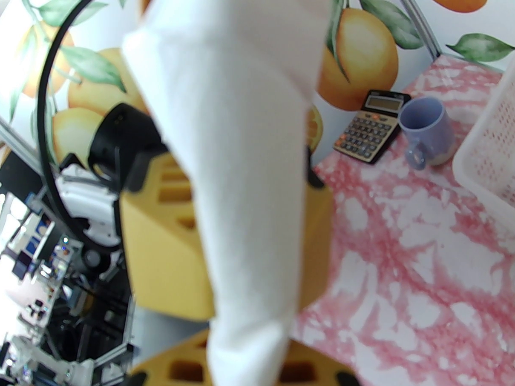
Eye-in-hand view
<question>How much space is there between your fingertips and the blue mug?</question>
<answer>About 42 centimetres.</answer>
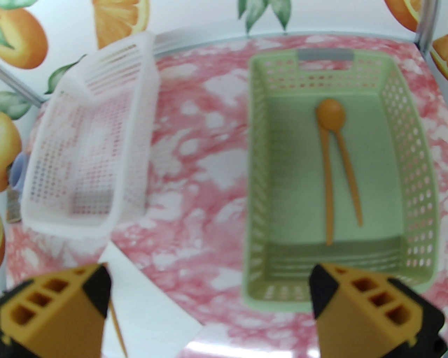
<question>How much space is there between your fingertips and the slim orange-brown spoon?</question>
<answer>About 28 centimetres.</answer>
